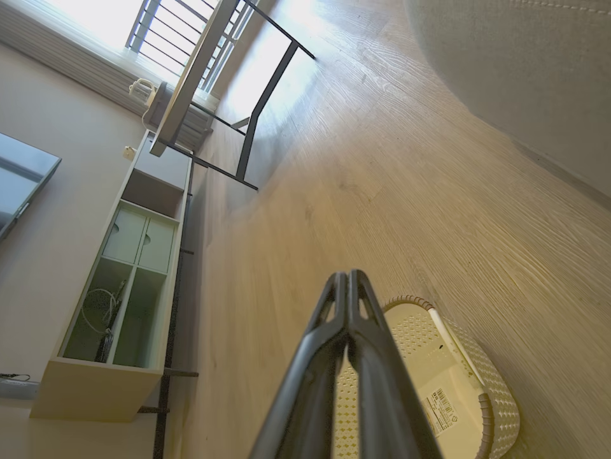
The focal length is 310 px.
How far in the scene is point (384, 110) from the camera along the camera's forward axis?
0.913 m

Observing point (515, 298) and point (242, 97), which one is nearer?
point (515, 298)

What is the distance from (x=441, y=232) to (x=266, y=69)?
2136mm

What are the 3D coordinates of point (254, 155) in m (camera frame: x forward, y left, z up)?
(1.820, 0.278, 0.413)

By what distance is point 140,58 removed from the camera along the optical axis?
3.242 meters

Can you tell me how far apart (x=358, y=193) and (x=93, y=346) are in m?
1.337

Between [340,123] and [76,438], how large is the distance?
62.62 inches

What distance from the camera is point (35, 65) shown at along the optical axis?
2.932 metres

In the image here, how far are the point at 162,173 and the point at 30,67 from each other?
6.153 ft

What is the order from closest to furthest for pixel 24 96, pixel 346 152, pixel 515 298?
pixel 515 298 → pixel 346 152 → pixel 24 96

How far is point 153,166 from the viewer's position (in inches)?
86.92

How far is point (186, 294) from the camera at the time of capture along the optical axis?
76.59 inches

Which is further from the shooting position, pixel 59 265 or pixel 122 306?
pixel 59 265

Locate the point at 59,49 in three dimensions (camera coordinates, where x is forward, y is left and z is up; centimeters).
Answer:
(291.9, 214.0, 157.2)

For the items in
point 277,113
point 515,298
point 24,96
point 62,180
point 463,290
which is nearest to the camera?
point 515,298

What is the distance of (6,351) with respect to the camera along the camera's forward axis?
1373mm

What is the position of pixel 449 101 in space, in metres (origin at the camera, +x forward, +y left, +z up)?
(0.702, -0.337, 0.302)

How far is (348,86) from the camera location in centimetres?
116.3

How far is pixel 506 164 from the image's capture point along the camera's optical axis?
0.527 m

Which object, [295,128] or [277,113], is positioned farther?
[277,113]

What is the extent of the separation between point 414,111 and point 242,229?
39.31 inches

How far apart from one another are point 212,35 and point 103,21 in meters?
2.666

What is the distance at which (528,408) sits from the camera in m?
0.381
